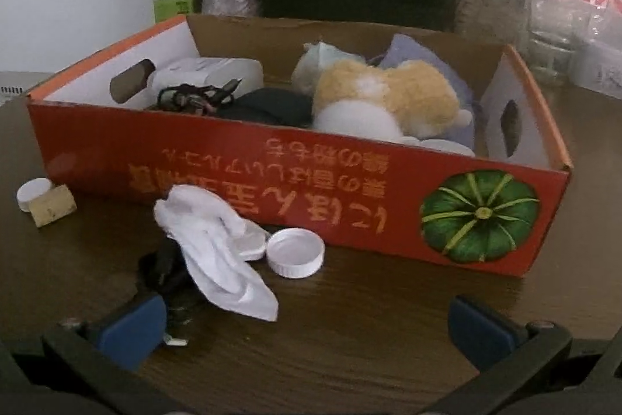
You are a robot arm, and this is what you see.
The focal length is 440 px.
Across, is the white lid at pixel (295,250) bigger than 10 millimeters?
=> yes
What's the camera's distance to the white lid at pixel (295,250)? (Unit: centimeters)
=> 22.7 centimeters
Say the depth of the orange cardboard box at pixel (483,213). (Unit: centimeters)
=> 20.0 centimeters
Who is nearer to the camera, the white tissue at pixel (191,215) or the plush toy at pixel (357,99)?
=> the white tissue
